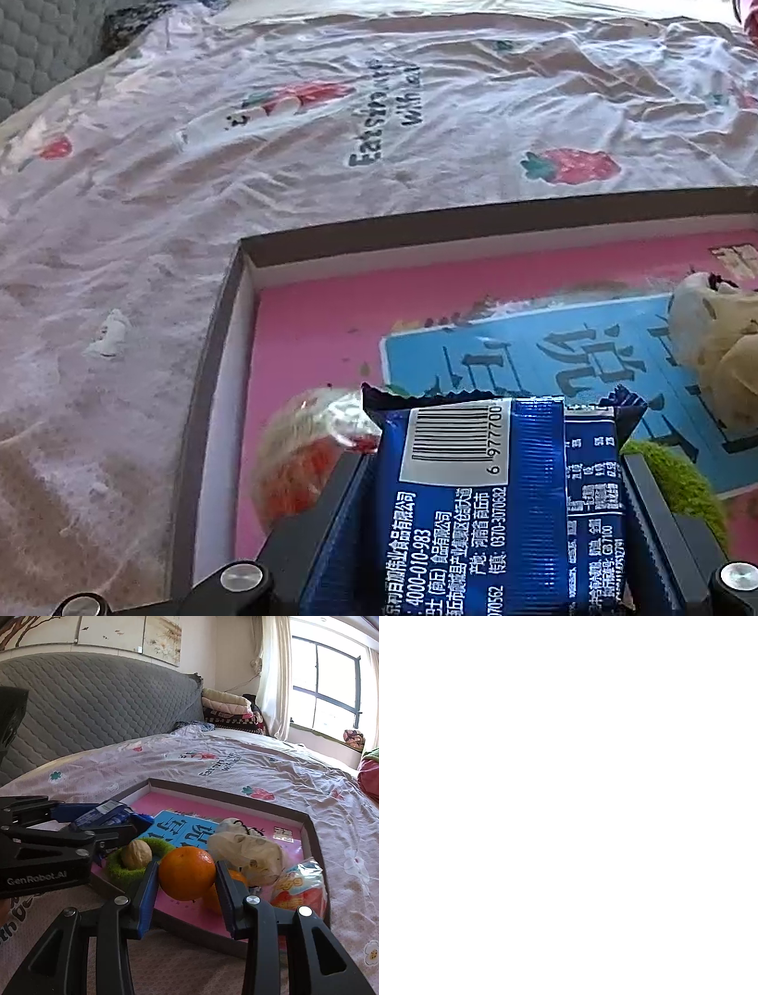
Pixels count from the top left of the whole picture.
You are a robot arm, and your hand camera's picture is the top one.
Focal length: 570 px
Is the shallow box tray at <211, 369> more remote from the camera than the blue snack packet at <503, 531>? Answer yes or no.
Yes

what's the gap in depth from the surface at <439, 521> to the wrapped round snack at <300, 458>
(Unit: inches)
It's 1.4 in deeper.

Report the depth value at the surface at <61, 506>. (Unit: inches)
The camera is 7.2 in from the surface at <61, 506>.

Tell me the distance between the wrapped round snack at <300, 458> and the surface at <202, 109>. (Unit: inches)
Looks like 17.8 in.

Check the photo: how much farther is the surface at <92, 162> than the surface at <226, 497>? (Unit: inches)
Around 9.9 in, I think.

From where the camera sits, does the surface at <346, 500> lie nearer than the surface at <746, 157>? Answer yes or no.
Yes

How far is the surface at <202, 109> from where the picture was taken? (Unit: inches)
Somewhere near 19.7 in.

